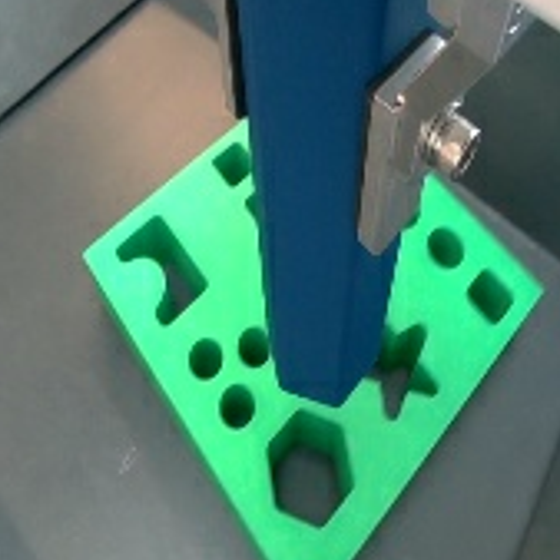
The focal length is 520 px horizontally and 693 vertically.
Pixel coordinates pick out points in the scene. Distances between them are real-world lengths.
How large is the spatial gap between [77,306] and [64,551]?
0.439 feet

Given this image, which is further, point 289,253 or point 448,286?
point 448,286

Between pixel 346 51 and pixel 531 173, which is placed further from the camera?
pixel 531 173

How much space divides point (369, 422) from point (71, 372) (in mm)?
217

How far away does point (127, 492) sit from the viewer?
0.35 metres

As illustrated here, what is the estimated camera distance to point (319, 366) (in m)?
0.19

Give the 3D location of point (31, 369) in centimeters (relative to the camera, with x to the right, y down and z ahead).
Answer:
(-18.1, 4.9, 38.3)

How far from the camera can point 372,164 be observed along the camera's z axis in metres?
0.12

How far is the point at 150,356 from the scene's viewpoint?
334mm

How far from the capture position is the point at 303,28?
0.361ft

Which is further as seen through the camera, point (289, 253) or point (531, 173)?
point (531, 173)

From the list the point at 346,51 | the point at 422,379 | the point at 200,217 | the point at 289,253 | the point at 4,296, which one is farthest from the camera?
the point at 4,296

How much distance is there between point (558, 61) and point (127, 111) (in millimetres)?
365

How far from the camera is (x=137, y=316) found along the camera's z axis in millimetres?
345

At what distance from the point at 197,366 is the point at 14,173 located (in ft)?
0.76

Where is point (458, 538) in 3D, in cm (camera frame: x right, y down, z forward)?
(11.8, 12.8, 34.3)

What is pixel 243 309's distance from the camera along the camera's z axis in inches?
13.70

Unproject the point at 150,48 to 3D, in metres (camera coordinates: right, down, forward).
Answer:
(-0.130, -0.175, 0.514)

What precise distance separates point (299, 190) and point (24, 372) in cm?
31.5

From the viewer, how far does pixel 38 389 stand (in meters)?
0.38

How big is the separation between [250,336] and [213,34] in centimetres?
28.3

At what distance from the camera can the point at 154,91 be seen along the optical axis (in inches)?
19.34

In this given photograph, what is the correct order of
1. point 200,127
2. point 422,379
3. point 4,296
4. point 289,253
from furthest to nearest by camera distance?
point 200,127, point 4,296, point 422,379, point 289,253
